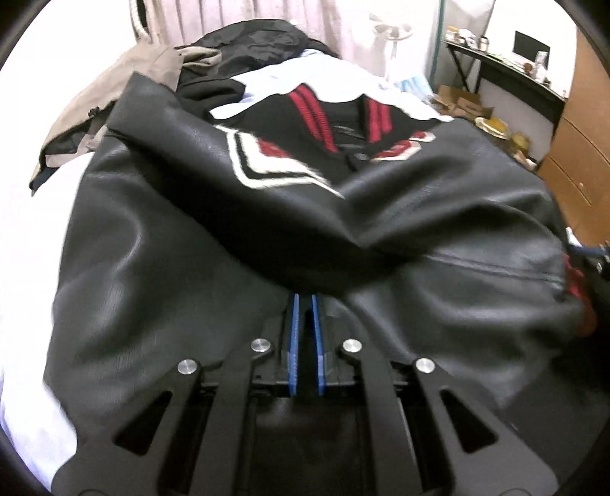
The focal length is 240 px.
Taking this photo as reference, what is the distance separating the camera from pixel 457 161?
18.9cm

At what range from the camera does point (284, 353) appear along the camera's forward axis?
0.070m

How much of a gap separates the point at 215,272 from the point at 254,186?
0.042 meters

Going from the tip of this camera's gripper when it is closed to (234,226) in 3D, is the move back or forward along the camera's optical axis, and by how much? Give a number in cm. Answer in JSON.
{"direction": "back", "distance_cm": 2.8}

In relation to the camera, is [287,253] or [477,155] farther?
[477,155]

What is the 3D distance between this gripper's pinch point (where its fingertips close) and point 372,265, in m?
0.046

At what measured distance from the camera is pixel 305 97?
0.257 metres

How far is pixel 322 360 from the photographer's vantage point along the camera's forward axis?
0.225ft

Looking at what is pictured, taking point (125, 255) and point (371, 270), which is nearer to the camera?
point (125, 255)

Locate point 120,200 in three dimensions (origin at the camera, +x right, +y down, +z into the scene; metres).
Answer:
(-0.083, -0.021, 0.081)

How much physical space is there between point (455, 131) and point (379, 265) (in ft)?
0.750

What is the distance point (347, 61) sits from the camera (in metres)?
1.080

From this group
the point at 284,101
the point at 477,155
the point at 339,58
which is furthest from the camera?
the point at 339,58

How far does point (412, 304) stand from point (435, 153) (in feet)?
0.512

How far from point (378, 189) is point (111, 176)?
17.9 cm

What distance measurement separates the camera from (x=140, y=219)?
0.082 meters

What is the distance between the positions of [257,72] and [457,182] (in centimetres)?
63.9

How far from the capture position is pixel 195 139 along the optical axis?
91 mm

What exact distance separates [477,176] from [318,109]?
0.200m

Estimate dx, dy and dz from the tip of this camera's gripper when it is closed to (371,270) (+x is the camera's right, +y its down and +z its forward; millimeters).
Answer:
(39, -21, 1)

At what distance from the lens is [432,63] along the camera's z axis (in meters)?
1.126

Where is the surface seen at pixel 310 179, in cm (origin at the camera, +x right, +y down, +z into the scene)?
(0.3, -3.1, 10.5)

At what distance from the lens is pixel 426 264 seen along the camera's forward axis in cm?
13.5

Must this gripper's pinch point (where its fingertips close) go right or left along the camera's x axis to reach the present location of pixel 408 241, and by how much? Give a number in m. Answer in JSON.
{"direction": "right", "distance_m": 0.067}

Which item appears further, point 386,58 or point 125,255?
point 386,58

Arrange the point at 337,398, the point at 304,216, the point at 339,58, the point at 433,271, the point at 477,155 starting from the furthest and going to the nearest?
the point at 339,58 → the point at 477,155 → the point at 433,271 → the point at 304,216 → the point at 337,398

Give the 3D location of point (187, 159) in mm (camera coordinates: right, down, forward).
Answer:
(-52, -39, 91)
